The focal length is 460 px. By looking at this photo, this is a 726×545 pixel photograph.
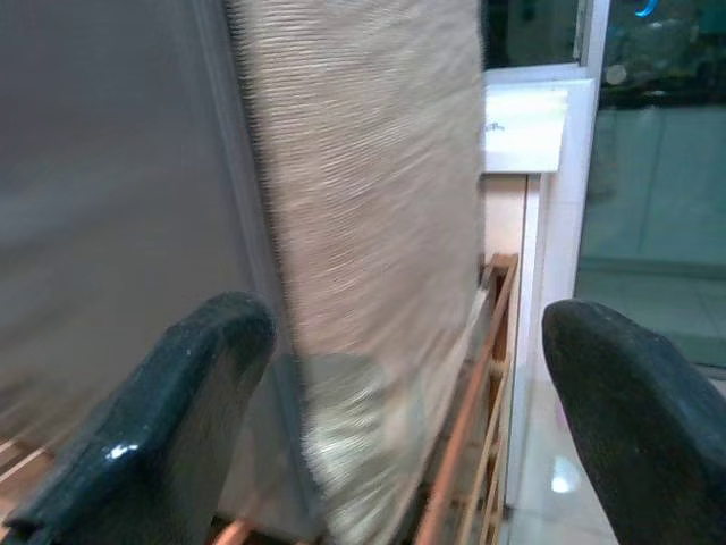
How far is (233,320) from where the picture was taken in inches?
3.21

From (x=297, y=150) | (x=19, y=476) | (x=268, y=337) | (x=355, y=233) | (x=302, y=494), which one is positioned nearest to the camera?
(x=268, y=337)

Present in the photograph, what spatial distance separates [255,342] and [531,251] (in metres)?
0.624

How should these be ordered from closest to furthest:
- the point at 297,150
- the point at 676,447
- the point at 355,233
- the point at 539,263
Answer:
the point at 676,447
the point at 297,150
the point at 355,233
the point at 539,263

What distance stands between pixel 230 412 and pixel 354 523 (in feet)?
0.663

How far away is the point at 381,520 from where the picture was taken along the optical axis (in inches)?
10.31

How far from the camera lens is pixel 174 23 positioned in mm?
132

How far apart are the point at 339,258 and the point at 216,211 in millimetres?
52

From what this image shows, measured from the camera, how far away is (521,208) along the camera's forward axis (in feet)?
2.100

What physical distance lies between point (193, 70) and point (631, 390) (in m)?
0.137

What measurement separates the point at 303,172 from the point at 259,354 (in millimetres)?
84

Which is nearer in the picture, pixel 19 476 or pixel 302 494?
pixel 302 494

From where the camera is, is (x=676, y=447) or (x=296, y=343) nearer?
(x=676, y=447)

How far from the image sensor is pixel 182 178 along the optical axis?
15.8 centimetres

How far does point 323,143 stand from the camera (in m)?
0.167

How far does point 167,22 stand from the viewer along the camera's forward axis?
0.132 metres

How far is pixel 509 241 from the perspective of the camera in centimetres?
66.5

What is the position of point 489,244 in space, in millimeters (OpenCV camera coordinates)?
(179, -44, 670)

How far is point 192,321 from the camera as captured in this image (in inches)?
3.12

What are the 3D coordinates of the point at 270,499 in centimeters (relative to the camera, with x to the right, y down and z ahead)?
(-5.1, 12.1, 25.1)

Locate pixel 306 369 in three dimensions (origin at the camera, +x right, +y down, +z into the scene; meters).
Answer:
(-0.024, 0.039, 0.193)

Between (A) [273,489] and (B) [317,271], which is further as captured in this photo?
(A) [273,489]
